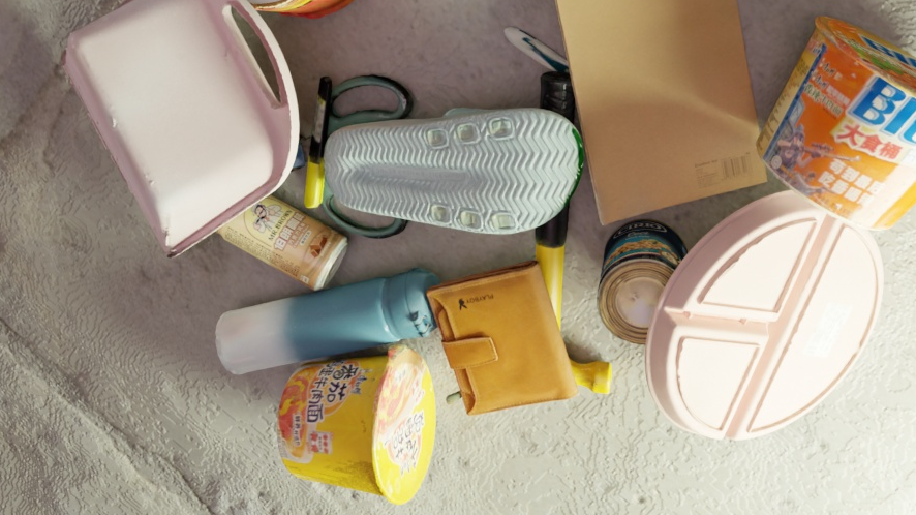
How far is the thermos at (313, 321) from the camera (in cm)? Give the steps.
Opposite edges: (216, 348), (427, 300)
Real size across the line of sight ≈ 20.7 cm
Size in the image = √((427 − 216)² + (348 − 300)²) = 216 px
Focal length ≈ 950 px
Depth = focal length × real size ÷ size in the image = 950 × 20.7 ÷ 216 = 91.0 cm
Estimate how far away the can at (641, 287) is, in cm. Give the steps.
Opposite edges: (664, 223), (613, 335)
Real size across the line of sight ≈ 10.4 cm
Size in the image = √((664 − 613)² + (335 − 223)²) = 123 px
Depth = focal length × real size ÷ size in the image = 950 × 10.4 ÷ 123 = 80.3 cm
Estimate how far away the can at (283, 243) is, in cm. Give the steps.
Opposite edges: (239, 214), (338, 269)
Real size across the line of sight ≈ 10.6 cm
Size in the image = √((338 − 239)² + (269 − 214)²) = 113 px
Depth = focal length × real size ÷ size in the image = 950 × 10.6 ÷ 113 = 89.1 cm
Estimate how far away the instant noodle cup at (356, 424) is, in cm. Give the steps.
Opposite edges: (397, 345), (396, 504)
Real size across the line of sight ≈ 15.0 cm
Size in the image = √((397 − 396)² + (504 − 345)²) = 159 px
Depth = focal length × real size ÷ size in the image = 950 × 15.0 ÷ 159 = 89.6 cm
